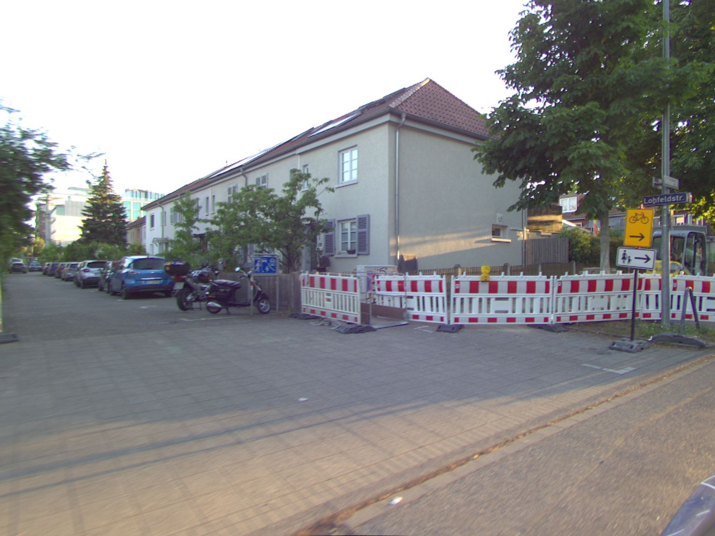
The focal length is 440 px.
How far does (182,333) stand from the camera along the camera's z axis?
831 cm

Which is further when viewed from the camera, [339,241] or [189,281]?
[339,241]

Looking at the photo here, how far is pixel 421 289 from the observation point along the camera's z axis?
9704 millimetres

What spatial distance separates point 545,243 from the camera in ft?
62.9

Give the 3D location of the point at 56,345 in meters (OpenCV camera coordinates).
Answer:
(-4.83, 1.19, 7.14)

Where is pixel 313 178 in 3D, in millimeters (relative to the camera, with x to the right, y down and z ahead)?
(-1530, -3035, 15561)

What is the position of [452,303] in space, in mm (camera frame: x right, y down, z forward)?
(2936, 1067, 13643)

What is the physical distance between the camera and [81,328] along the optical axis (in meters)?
8.91

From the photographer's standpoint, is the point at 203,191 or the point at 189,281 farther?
the point at 203,191

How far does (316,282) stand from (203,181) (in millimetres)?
22287

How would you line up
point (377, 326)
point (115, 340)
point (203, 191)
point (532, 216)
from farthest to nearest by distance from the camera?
1. point (203, 191)
2. point (532, 216)
3. point (377, 326)
4. point (115, 340)

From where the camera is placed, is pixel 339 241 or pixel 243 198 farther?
pixel 339 241

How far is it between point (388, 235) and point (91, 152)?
28.9 ft

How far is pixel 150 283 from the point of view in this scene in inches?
672

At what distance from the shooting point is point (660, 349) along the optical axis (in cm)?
736

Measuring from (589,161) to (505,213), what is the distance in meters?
11.3

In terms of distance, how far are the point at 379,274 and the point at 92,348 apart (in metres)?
6.59

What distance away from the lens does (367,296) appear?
11363mm

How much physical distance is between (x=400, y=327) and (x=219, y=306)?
491 cm

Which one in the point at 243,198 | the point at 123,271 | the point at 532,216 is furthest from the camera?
the point at 532,216

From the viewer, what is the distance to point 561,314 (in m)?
9.26

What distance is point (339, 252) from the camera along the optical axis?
16921mm

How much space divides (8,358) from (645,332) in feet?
35.0
